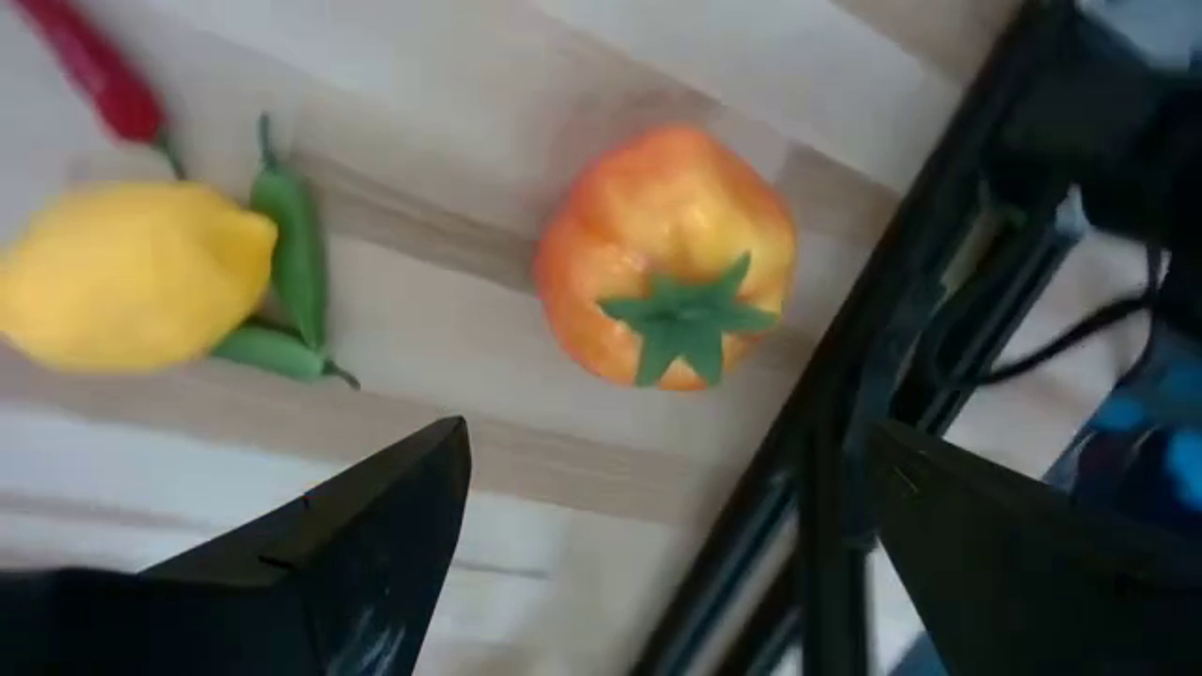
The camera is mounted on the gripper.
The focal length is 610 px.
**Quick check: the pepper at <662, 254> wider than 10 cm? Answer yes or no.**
No.

